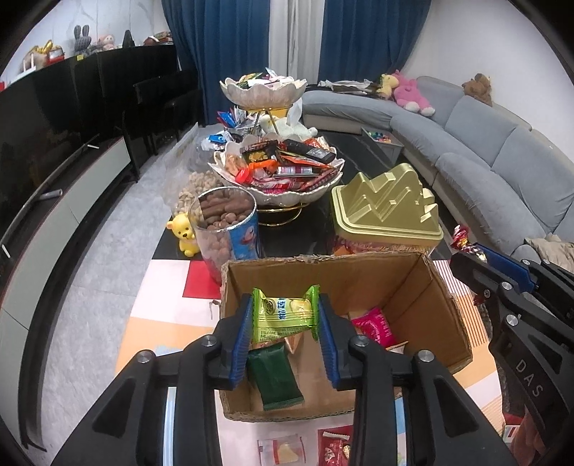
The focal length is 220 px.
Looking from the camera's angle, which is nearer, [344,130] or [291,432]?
[291,432]

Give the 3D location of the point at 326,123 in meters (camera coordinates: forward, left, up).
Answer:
(1.585, -0.340, 0.983)

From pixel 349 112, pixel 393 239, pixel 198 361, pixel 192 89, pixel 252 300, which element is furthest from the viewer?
pixel 192 89

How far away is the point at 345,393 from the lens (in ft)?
0.806

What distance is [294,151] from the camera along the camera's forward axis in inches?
18.91

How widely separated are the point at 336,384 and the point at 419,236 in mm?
336

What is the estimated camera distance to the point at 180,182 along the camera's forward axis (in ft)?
1.275

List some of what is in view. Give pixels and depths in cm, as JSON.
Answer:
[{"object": "yellow bear figurine", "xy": [185, 235], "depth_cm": 37.5}, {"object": "dark green flat packet", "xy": [276, 376], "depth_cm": 23.4}, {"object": "white two-tier petal bowl stand", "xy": [276, 186], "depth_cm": 40.4}, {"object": "stepped mountain-shaped lid", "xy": [387, 208], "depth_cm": 31.3}, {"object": "open box", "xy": [423, 287], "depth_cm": 23.3}, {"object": "lime-green plastic snack sachet", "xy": [283, 314], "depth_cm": 11.1}]

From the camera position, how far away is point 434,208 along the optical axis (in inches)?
12.34

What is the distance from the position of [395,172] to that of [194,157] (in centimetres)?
41.2

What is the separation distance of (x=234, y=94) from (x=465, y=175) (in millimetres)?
1079

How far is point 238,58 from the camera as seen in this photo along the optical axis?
164.9 cm

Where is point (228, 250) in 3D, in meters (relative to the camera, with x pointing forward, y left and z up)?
(0.293, 0.076, -0.009)

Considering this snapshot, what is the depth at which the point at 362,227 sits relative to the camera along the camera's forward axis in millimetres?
321

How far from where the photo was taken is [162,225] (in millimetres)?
1061

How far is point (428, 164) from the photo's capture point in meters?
1.107

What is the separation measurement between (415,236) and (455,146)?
4.373 ft

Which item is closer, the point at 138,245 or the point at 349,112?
the point at 138,245
